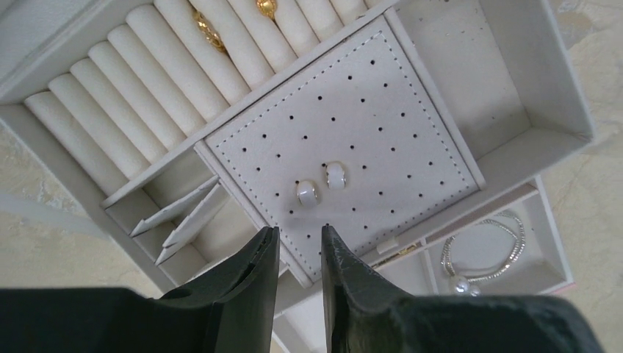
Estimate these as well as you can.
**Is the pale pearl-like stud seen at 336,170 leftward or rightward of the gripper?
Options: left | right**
right

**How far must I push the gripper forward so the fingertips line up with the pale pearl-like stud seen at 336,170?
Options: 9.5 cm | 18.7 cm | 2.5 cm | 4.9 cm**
2.5 cm

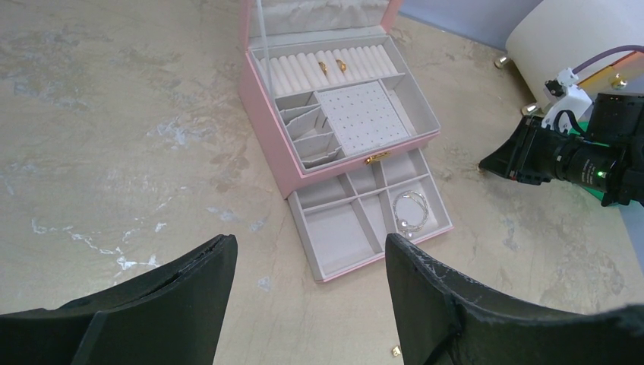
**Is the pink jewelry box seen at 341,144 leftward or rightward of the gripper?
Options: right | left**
right

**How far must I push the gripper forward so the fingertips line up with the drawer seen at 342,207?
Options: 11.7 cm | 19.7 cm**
19.7 cm

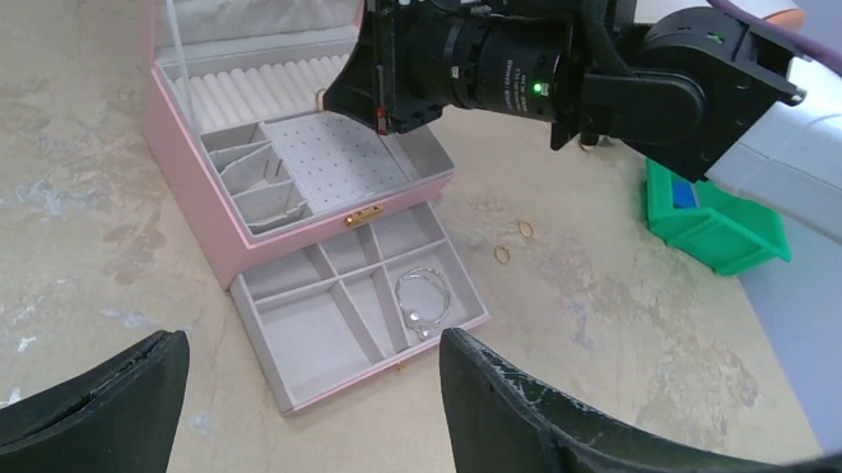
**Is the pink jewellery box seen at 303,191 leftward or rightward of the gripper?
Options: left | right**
left

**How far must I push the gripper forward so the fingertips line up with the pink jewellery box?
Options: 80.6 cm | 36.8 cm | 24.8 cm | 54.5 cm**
24.8 cm

